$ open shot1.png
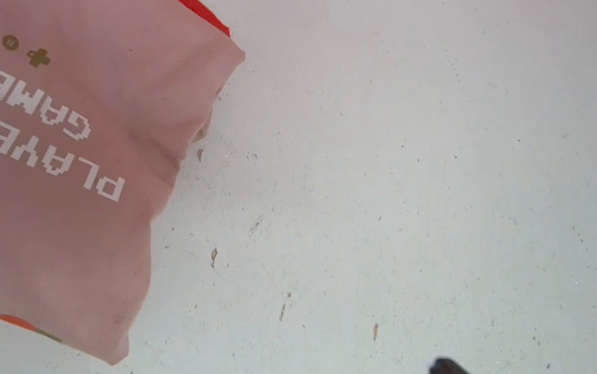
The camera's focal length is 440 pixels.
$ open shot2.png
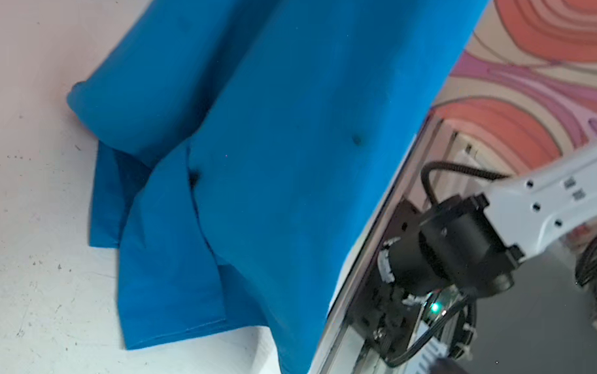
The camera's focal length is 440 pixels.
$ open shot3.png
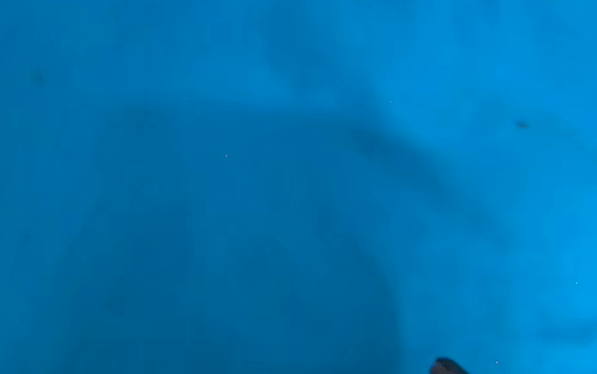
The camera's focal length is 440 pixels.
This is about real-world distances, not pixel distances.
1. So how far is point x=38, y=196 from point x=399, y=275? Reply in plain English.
About 3.7 in.
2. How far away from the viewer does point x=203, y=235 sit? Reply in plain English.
I'd estimate 4.4 in.
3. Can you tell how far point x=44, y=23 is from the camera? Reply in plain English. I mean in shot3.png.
Estimated at 4.0 in.
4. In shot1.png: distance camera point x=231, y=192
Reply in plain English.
Depth: 11.7 in.
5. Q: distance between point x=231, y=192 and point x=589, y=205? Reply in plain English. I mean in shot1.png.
It comes to 12.7 in.
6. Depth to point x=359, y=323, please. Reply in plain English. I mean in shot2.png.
Close to 19.5 in.
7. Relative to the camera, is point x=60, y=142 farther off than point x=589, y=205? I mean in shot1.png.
no
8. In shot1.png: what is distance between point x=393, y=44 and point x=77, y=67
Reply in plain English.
They're about 10.3 in apart.
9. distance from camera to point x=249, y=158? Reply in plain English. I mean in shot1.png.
Point x=249, y=158 sits about 12.0 in away.
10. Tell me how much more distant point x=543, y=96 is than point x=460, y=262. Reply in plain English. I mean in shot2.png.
10.0 in, approximately.
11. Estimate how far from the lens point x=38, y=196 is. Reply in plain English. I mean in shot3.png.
Somewhere near 4.2 in.
